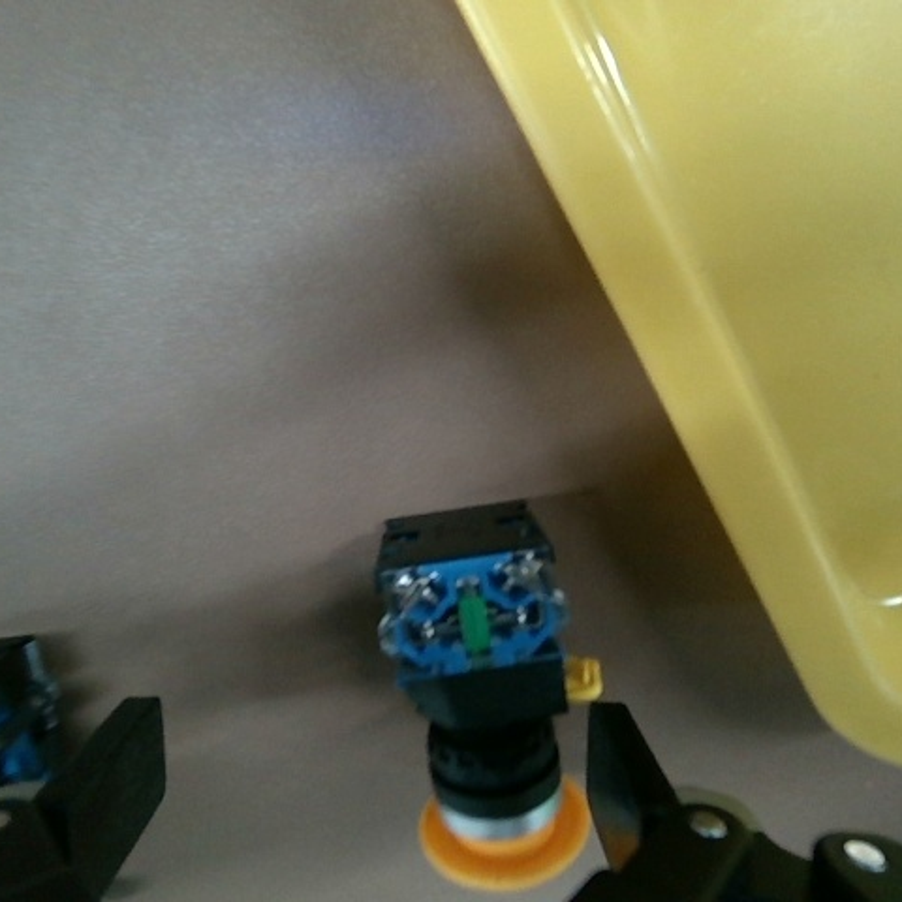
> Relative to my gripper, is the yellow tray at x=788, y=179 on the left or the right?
Right
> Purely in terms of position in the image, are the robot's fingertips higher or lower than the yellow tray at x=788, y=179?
Lower
